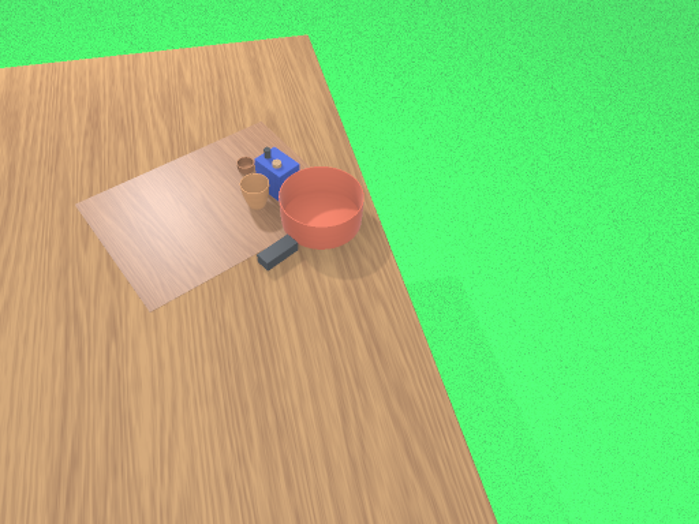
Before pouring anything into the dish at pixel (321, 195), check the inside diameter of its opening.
About 146 millimetres
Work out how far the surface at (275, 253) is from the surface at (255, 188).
About 164 millimetres
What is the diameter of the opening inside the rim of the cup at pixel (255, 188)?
About 50 millimetres
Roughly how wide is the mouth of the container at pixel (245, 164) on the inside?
About 31 millimetres
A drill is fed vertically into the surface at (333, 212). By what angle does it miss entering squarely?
About 0 degrees
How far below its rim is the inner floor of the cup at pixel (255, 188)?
About 42 millimetres
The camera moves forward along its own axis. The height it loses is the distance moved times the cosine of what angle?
About 38 degrees
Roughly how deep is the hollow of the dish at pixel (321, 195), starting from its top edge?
About 58 millimetres
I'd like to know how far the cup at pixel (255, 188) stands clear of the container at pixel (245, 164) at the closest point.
About 57 millimetres
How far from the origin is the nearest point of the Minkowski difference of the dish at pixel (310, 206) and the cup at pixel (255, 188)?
About 26 millimetres
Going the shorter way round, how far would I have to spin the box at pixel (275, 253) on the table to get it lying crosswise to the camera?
About 44 degrees
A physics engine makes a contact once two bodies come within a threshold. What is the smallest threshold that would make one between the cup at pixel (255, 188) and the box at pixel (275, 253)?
About 88 millimetres
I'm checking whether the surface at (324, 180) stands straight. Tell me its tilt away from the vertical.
About 2 degrees
